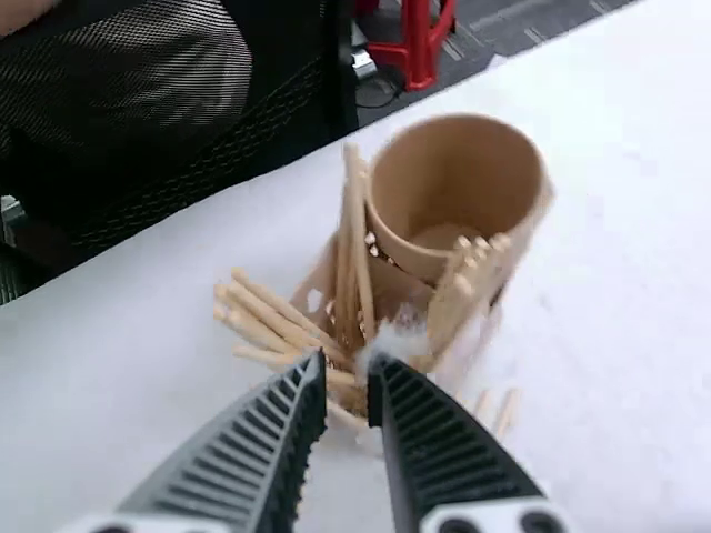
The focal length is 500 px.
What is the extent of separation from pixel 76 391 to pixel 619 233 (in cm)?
42.6

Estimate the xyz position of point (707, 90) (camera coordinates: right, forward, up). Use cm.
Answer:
(29.9, 42.5, 15.1)

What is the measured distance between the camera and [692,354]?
334 millimetres

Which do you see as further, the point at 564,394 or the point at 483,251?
the point at 564,394

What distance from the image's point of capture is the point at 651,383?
0.329 metres

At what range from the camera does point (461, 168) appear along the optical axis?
0.900 feet

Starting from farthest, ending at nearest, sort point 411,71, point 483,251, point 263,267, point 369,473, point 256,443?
1. point 411,71
2. point 263,267
3. point 369,473
4. point 483,251
5. point 256,443

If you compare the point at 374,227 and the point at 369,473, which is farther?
the point at 369,473

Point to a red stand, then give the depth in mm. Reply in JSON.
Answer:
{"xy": [417, 46], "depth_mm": 1357}

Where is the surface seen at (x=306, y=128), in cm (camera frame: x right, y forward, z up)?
(-6.4, 66.3, 18.5)

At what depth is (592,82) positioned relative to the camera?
17.51 inches

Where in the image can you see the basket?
[472,293]

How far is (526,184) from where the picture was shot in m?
0.241

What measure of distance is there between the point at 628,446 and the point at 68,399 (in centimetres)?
39.2

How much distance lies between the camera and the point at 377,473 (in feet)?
1.067

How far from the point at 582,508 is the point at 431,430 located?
0.263m

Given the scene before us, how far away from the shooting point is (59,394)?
381mm

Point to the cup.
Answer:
[456,194]

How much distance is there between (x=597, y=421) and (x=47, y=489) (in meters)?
0.378

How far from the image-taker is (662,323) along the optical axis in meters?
0.345
